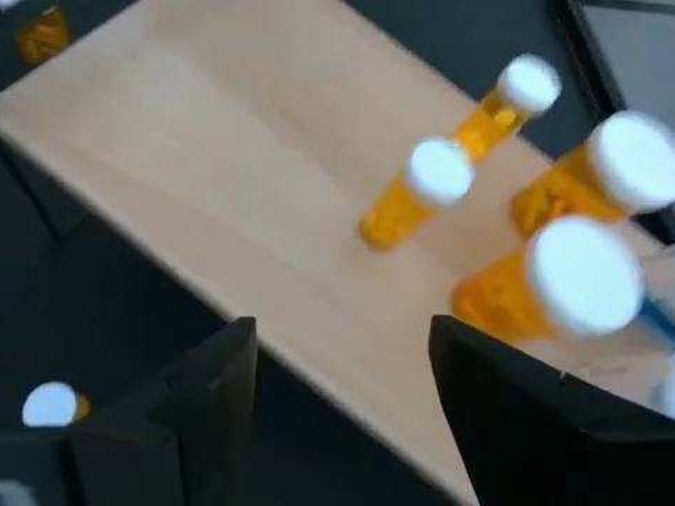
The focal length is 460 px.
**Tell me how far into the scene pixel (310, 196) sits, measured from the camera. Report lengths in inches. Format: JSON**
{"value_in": 9.0}

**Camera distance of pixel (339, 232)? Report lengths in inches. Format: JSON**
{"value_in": 8.9}

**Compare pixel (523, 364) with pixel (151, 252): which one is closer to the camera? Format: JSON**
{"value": "pixel (523, 364)"}

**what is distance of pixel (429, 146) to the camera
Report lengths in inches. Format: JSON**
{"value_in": 7.2}

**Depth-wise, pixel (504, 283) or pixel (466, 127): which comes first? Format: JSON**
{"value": "pixel (504, 283)"}

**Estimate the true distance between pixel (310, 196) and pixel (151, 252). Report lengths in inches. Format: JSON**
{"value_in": 3.2}

